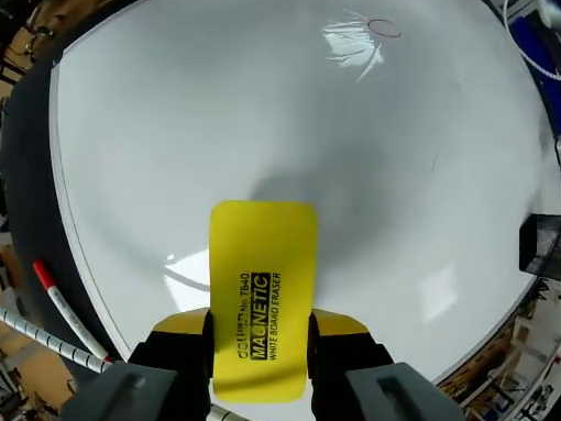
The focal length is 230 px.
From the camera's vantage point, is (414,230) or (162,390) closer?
(162,390)

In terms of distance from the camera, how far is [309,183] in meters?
0.17

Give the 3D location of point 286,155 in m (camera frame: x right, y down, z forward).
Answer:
(0.005, -0.041, 0.168)

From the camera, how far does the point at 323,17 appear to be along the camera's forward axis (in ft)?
0.55

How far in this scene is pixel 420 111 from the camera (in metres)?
0.18

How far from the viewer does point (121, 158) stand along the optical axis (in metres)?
0.16

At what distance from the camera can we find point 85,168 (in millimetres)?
155

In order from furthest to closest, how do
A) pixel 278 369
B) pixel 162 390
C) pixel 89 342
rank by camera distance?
pixel 89 342
pixel 278 369
pixel 162 390

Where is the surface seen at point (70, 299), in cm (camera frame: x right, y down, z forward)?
(-22.3, 9.7, 15.8)

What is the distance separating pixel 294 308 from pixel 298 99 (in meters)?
0.15

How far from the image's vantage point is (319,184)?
0.17 meters

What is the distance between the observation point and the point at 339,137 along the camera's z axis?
17.1 cm

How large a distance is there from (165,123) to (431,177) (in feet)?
0.77

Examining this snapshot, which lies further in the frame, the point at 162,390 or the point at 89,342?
the point at 89,342

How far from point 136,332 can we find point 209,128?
0.19 meters

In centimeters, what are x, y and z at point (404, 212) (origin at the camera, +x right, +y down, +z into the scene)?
(10.5, 0.2, 17.6)

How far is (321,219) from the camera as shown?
17.1 centimetres

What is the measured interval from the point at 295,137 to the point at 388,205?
92 mm

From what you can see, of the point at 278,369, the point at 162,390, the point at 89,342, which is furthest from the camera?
the point at 89,342

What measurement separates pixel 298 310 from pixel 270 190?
9.6 cm

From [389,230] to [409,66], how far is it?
167 mm

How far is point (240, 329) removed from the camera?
8.8cm
